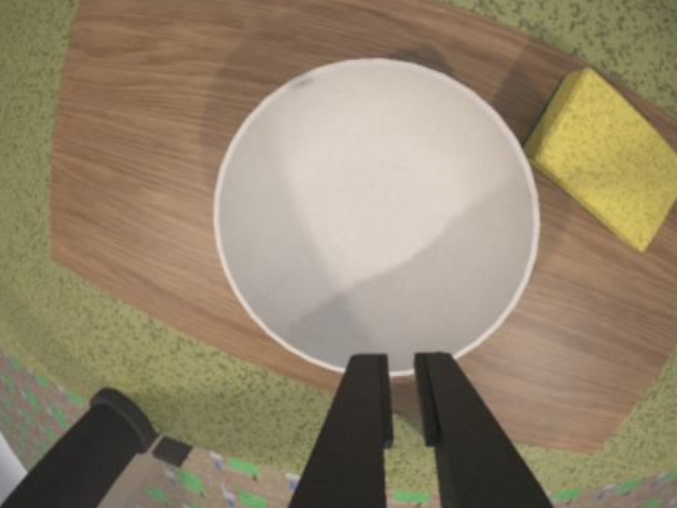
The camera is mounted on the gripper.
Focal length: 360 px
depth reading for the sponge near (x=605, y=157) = 14.1 centimeters
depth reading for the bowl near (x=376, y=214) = 20.6 centimeters
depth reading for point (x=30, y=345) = 36.0 centimeters
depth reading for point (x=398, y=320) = 20.8 centimeters
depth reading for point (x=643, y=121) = 12.9 centimeters
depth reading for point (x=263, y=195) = 19.7 centimeters
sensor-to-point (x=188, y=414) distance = 31.2 centimeters
